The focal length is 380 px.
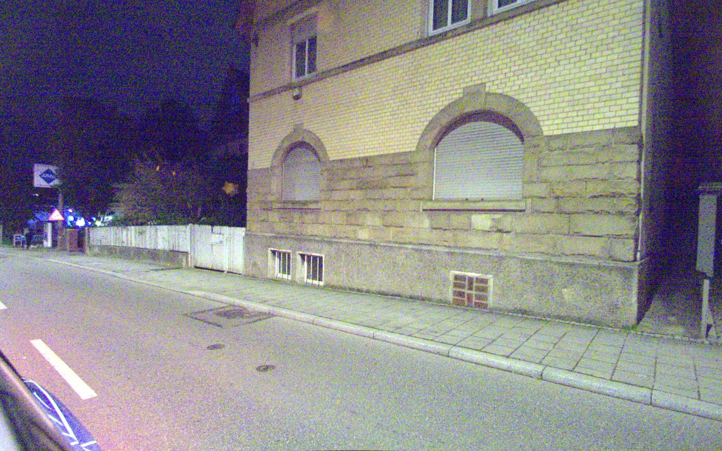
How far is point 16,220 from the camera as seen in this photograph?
39.6m

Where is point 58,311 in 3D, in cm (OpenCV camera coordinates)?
(-558, 159, 706)

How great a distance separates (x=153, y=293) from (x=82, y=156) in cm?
2406

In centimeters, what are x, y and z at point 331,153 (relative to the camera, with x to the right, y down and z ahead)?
(-55, -159, 870)

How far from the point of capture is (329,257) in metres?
8.63

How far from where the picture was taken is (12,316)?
6.52 meters

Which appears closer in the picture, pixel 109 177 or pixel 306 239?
pixel 306 239

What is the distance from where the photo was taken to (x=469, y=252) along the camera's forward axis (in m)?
6.40

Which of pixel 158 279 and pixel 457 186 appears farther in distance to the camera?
pixel 158 279

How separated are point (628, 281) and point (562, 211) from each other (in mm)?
1209

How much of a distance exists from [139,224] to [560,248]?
18603 mm

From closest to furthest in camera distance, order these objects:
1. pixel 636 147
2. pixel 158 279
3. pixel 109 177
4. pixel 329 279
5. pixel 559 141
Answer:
pixel 636 147 < pixel 559 141 < pixel 329 279 < pixel 158 279 < pixel 109 177

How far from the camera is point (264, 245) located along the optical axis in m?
10.3

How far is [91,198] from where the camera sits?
2954cm

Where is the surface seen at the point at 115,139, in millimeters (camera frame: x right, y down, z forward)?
(-17987, -6149, 28122)

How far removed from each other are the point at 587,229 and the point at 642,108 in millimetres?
1667

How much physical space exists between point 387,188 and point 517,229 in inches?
105

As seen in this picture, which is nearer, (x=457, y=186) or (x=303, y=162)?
(x=457, y=186)

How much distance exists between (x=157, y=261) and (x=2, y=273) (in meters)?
5.17

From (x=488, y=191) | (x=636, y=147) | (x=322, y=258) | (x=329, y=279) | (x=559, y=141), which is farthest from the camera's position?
(x=322, y=258)

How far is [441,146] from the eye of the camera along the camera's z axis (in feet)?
23.2

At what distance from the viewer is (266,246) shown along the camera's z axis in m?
10.2

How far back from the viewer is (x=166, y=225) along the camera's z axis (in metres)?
15.9
